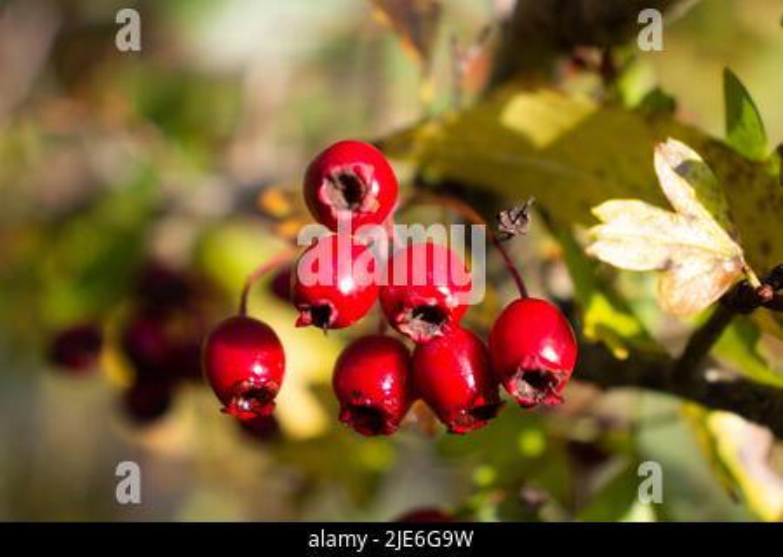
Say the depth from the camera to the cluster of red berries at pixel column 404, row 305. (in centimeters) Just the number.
17.8

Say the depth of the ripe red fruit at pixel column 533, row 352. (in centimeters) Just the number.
17.5

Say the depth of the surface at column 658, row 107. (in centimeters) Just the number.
20.8

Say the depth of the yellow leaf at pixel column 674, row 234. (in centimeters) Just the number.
17.9

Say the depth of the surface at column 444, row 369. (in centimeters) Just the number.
17.8

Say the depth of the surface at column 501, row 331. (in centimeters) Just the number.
17.9

